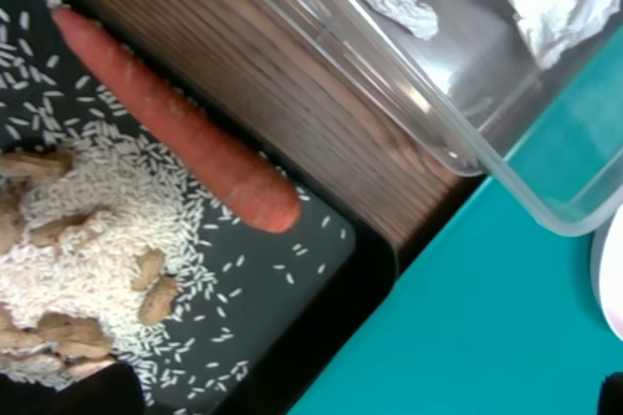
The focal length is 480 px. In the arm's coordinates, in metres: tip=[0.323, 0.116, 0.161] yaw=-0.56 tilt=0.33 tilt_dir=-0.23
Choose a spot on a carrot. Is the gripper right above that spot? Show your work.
Carrot: pixel (240, 177)
Spot straight below the gripper: (276, 194)
Offset right in the image: about -0.015 m
Offset up in the image: about 0.008 m
Image right, in the arm's axes = (cos(yaw), sin(yaw)) = (cos(-0.56), sin(-0.56)) = (0.847, -0.531)
Image up, in the arm's axes = (-sin(yaw), cos(yaw)) = (0.531, 0.847)
Move = offset right * image right + offset up * image up = -0.015 * (0.847, -0.531) + 0.008 * (0.531, 0.847) = (-0.008, 0.015) m
New position = tip + move = (0.323, 0.116) + (-0.008, 0.015) = (0.315, 0.131) m
Length of the move = sqrt((-0.008)^2 + 0.015^2) = 0.017 m
Lined up (within 0.02 m)? 0.017 < 0.02, so yes
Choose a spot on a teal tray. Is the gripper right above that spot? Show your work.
Teal tray: pixel (449, 401)
Spot straight below the gripper: (276, 194)
Offset right in the image: about 0.116 m
Offset up in the image: about -0.170 m
Image right, in the arm's axes = (cos(yaw), sin(yaw)) = (cos(-0.56), sin(-0.56)) = (0.847, -0.531)
Image up, in the arm's axes = (-sin(yaw), cos(yaw)) = (0.531, 0.847)
Move = offset right * image right + offset up * image up = 0.116 * (0.847, -0.531) + (-0.170) * (0.531, 0.847) = (0.008, -0.206) m
New position = tip + move = (0.323, 0.116) + (0.008, -0.206) = (0.331, -0.090) m
Length of the move = sqrt(0.008^2 + (-0.206)^2) = 0.206 m
Lined up (within 0.02 m)? 0.206 >= 0.02, so no
